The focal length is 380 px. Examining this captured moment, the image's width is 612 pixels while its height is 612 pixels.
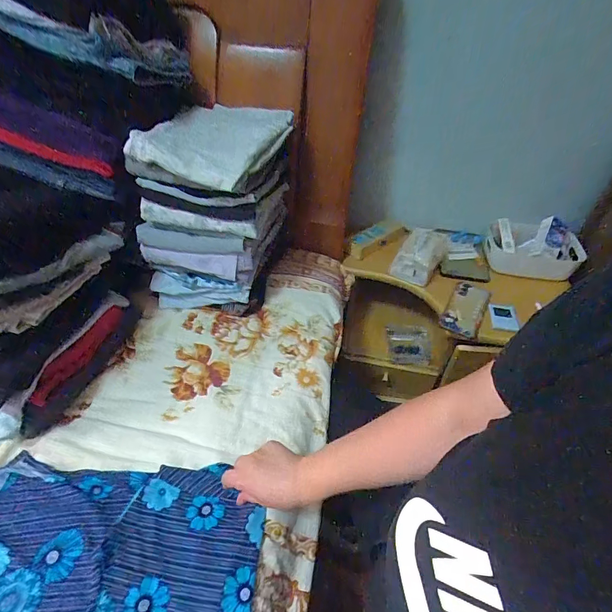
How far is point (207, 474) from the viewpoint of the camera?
0.532 m

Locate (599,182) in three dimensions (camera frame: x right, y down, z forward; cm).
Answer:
(73.0, -30.9, 95.4)

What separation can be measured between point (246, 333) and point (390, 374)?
0.419 meters

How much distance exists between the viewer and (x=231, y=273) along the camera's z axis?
70.6 cm

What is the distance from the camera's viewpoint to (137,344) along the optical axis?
0.694 m

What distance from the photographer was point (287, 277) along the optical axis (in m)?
0.831

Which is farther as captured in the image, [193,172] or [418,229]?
[418,229]

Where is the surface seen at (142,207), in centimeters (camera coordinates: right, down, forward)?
(-28.5, -17.2, 66.9)

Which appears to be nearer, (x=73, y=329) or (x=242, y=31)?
(x=73, y=329)

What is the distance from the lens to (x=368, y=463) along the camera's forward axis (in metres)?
0.422

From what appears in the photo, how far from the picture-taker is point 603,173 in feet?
3.072

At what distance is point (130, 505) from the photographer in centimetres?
49.1

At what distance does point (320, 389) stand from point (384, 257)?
503 millimetres

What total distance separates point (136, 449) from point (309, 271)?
1.613ft

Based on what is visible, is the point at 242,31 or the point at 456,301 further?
the point at 456,301

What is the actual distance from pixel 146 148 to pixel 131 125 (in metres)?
0.054

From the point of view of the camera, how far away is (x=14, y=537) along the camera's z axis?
1.523 ft

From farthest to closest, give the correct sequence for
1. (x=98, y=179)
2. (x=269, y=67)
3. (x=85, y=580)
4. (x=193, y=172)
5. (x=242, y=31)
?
(x=269, y=67) > (x=242, y=31) > (x=98, y=179) > (x=193, y=172) > (x=85, y=580)

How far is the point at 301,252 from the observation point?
908 mm

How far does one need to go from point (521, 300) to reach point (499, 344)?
217mm

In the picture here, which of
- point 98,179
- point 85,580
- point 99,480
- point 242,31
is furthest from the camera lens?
point 242,31

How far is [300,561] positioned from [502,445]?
38.7cm

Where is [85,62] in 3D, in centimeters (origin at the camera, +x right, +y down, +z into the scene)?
(-32.2, -35.6, 56.0)
